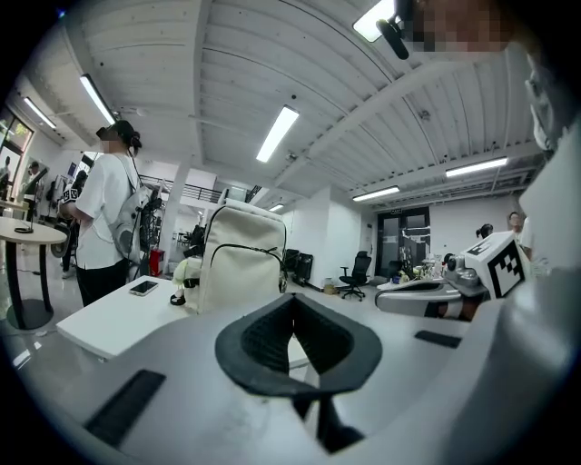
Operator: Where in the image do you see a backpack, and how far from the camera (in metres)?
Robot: (241, 268), 0.4 metres
